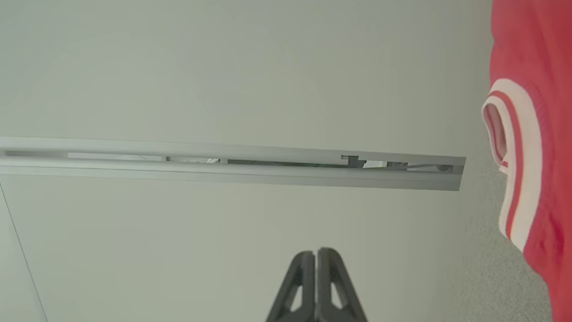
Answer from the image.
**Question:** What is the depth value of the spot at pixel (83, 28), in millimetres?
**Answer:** 615 mm

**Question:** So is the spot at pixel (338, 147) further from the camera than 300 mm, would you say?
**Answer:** Yes

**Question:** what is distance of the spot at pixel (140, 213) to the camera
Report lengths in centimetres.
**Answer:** 70.6 cm

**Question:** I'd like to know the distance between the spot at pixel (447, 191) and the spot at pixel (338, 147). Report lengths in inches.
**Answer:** 8.1 in

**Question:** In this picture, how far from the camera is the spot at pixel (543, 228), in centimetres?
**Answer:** 16.9 cm

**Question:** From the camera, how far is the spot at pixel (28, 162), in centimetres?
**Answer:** 69.5 cm

